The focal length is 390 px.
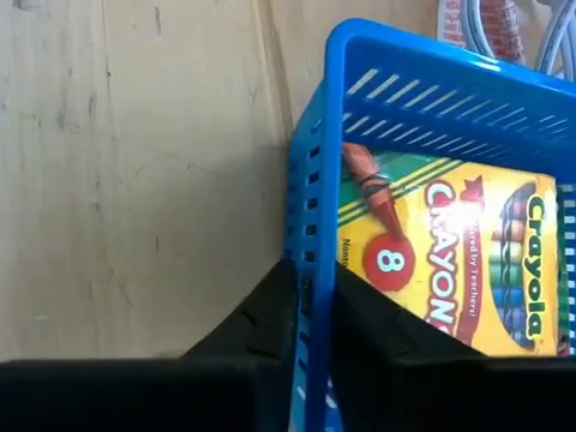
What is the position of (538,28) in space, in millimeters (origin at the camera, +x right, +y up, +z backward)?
(109, 82, -172)

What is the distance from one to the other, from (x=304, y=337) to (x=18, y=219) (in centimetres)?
9.0

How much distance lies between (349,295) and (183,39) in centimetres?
10.5

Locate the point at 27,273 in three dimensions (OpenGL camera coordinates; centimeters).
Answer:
(-7.7, -1.7, -11.3)

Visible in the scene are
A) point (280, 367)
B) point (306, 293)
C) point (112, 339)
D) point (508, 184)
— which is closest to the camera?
point (280, 367)

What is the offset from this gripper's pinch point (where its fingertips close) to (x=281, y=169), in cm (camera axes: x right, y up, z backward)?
(-1.0, 3.5, -3.5)

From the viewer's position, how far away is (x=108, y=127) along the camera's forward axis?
0.12 meters

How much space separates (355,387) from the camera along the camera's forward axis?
76mm

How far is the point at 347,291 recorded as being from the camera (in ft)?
0.28

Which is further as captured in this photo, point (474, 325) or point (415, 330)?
point (474, 325)

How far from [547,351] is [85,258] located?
0.17 meters

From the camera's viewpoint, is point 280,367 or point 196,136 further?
point 196,136

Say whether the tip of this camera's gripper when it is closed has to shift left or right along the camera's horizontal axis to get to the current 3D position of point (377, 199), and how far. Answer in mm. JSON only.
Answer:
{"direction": "right", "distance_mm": 22}

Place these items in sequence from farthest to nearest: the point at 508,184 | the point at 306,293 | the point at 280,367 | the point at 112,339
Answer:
1. the point at 508,184
2. the point at 112,339
3. the point at 306,293
4. the point at 280,367

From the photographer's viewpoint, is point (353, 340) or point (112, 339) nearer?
point (353, 340)

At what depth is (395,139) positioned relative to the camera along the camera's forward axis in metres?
0.14

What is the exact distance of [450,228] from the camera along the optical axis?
14.2cm

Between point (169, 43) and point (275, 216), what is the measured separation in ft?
0.23

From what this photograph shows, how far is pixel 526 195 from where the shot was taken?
0.16m

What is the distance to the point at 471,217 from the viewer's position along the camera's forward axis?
14.5cm

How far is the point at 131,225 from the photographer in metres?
0.12

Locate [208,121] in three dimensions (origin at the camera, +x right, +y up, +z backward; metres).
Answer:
(-0.028, 0.033, -0.135)

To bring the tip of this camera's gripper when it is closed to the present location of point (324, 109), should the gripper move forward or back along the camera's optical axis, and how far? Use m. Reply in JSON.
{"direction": "back", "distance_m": 0.021}

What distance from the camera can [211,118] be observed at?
0.14 m

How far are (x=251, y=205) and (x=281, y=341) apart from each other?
0.08m

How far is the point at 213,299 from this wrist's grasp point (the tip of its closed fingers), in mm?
42

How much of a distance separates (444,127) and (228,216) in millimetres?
80
